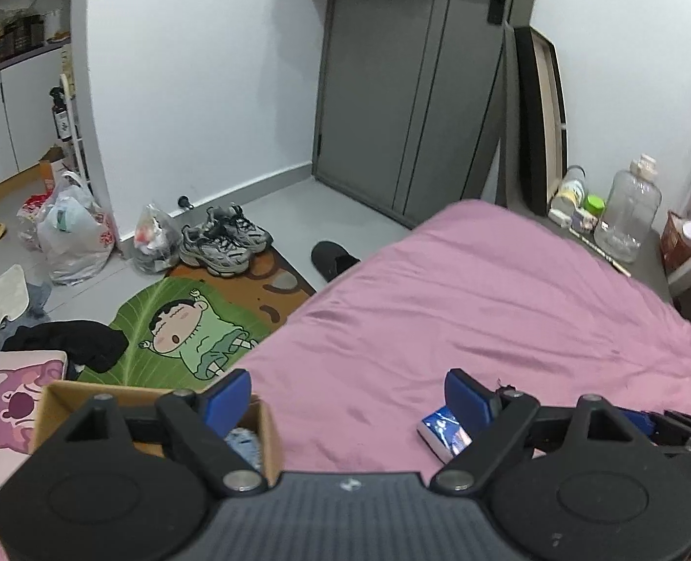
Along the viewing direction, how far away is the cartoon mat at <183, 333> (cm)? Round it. Approximately 90 cm.
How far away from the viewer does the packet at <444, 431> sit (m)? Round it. Looks like 0.27 m.
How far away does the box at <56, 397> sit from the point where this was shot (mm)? The box at <56, 397> sits about 177 mm away.
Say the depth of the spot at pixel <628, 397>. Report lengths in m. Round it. About 0.32 m from the camera.
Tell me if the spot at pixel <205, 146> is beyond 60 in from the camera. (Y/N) N
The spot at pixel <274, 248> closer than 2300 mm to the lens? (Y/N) Y
